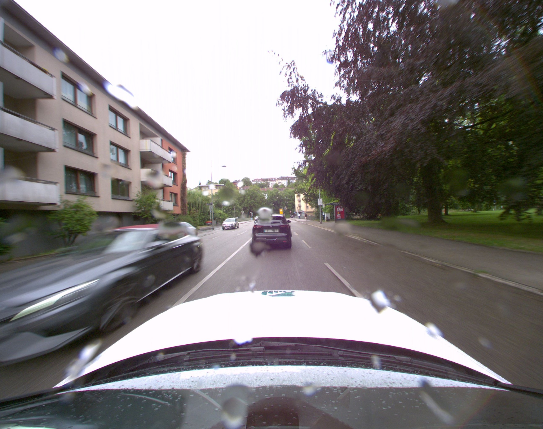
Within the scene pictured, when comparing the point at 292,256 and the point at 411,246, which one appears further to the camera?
the point at 411,246

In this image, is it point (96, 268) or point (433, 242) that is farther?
point (433, 242)

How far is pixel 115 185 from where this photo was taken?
1866cm

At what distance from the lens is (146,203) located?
57.5 ft

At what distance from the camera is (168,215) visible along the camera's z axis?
20440 millimetres

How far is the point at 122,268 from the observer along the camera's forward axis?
3.20 meters

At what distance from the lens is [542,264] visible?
16.7 ft

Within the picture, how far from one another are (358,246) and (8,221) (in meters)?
16.5

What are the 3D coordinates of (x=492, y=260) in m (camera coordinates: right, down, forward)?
(6.06, 1.31, 5.67)

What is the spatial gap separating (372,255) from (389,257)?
1.82 ft

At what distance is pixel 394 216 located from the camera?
1217 inches

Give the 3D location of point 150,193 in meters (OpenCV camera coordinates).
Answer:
(-11.12, -1.72, 18.11)

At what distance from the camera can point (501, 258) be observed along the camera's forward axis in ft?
19.0

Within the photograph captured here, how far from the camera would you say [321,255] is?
7.53 meters

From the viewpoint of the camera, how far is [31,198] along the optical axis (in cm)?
937

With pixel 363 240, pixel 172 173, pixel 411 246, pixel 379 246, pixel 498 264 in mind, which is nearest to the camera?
pixel 498 264

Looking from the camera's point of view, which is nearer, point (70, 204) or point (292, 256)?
point (292, 256)

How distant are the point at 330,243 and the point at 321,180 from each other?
29.4ft

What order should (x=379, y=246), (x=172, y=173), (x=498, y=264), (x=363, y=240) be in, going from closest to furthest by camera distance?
(x=498, y=264) < (x=379, y=246) < (x=363, y=240) < (x=172, y=173)

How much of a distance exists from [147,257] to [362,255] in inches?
261

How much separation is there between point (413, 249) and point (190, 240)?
8007 millimetres

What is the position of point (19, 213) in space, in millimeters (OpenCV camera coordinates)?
(-12580, 1, 9980)

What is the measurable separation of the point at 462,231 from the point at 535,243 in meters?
3.75
